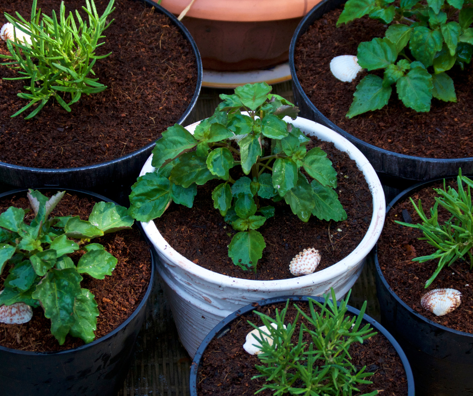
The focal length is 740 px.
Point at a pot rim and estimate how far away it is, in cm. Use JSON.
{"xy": [299, 280], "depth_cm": 77.9}
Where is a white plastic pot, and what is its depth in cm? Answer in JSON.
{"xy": [234, 294], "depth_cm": 79.4}
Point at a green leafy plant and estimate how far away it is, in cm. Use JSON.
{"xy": [252, 159], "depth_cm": 75.2}
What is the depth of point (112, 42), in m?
1.009
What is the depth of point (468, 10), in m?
0.937
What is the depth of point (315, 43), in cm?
105.2
